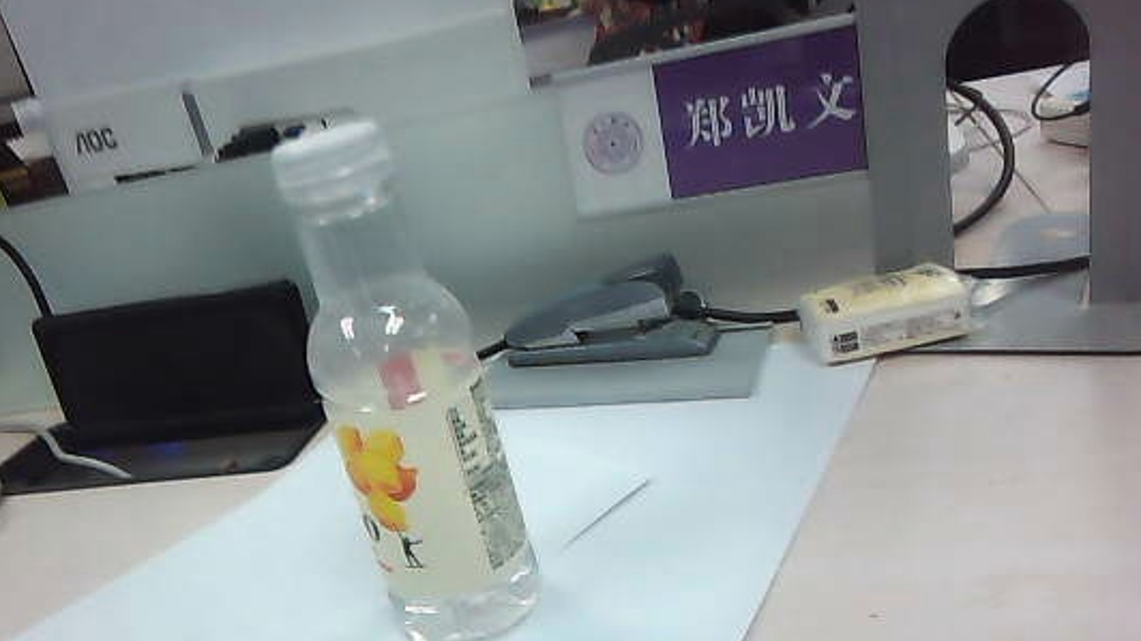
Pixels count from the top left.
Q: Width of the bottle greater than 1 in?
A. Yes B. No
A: A
